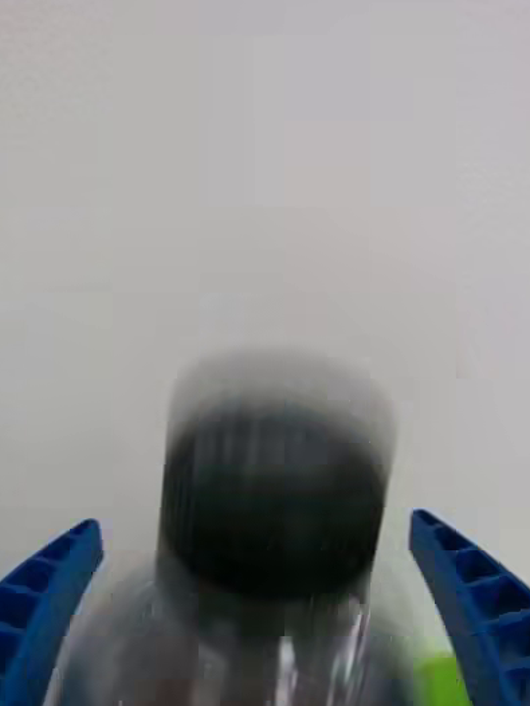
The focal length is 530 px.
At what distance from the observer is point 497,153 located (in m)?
0.256

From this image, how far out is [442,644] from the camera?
0.990 feet

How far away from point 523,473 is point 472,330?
10.2 cm

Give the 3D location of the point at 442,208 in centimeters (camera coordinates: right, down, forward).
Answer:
(8.4, -6.9, 25.5)

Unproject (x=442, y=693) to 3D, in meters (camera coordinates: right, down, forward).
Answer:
(0.102, 0.195, 0.291)

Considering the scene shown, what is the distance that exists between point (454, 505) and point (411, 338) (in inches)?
3.94

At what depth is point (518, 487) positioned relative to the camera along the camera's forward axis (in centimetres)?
30.8

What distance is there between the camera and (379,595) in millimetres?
283

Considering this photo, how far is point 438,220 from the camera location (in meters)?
0.256

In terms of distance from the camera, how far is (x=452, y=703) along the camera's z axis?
0.950ft

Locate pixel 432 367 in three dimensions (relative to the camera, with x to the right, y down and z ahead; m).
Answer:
(0.085, 0.007, 0.268)

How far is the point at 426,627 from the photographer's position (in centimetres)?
29.7

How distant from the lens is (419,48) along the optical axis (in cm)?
24.1

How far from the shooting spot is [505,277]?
10.56 inches
